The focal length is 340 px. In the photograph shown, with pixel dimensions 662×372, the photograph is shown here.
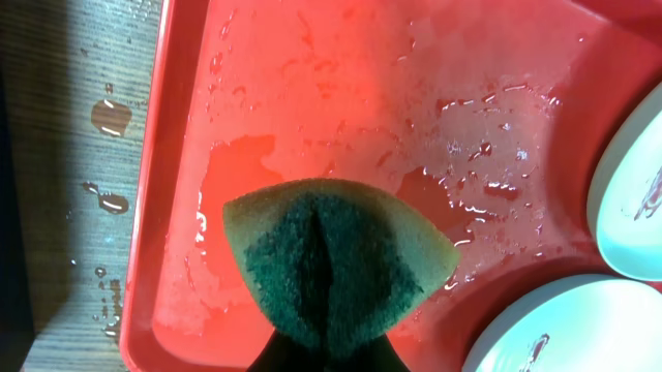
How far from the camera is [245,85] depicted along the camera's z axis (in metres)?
0.154

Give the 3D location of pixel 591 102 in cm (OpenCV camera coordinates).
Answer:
(14.7, -4.8, 18.8)

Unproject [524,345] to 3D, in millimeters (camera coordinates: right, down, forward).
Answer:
(151, 124, 259)

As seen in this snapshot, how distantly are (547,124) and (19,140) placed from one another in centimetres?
26.7

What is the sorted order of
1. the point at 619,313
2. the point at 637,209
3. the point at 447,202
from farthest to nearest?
the point at 619,313 → the point at 637,209 → the point at 447,202

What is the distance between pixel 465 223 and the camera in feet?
0.689

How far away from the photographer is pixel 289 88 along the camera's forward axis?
0.158m

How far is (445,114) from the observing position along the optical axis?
17.7 cm

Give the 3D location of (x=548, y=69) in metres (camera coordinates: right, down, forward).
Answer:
(0.115, -0.062, 0.176)

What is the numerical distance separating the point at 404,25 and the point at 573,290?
0.696ft

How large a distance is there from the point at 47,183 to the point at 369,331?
175mm

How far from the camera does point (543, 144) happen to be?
0.639 ft

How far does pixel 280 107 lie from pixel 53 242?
0.138m

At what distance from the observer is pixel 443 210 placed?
0.664 feet

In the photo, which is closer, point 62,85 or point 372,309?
point 372,309

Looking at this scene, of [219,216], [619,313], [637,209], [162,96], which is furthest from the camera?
[619,313]

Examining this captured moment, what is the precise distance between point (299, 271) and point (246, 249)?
1.4 cm

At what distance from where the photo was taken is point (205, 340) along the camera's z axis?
21.6 cm

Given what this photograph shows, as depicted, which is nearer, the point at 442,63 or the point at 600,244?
the point at 442,63

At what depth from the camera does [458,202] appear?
0.202m

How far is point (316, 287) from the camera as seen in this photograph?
6.8 cm

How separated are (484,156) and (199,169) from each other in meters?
0.156

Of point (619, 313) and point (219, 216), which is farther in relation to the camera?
point (619, 313)
